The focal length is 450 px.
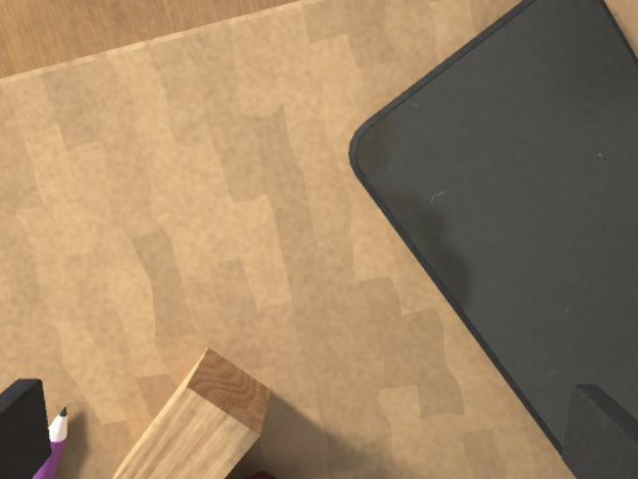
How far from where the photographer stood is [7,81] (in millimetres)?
125

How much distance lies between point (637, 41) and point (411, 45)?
0.06 meters

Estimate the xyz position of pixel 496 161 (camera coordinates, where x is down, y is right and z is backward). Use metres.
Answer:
(-0.020, 0.047, -0.118)

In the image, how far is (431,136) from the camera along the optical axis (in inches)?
4.60

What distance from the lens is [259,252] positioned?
0.13 m

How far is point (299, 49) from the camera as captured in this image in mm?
121

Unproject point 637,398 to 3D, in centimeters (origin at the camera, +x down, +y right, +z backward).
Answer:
(4.7, 9.3, -13.3)

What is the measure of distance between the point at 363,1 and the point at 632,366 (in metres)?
0.13

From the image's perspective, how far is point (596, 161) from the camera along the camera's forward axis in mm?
117

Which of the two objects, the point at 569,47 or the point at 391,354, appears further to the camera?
the point at 391,354

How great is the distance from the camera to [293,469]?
0.495 ft

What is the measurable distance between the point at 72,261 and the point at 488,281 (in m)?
0.12

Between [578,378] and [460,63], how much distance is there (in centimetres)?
9.6

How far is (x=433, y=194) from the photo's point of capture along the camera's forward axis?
12.0 cm

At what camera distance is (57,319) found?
0.461 ft
